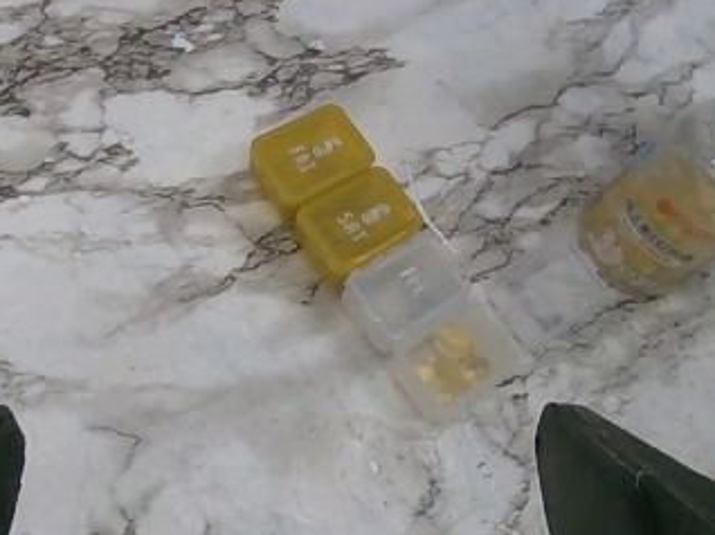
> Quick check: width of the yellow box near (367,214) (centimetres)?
2.8 cm
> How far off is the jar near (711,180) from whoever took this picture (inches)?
11.4 in
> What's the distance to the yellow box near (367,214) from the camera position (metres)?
0.306 m
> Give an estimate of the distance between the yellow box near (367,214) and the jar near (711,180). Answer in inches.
4.5 in
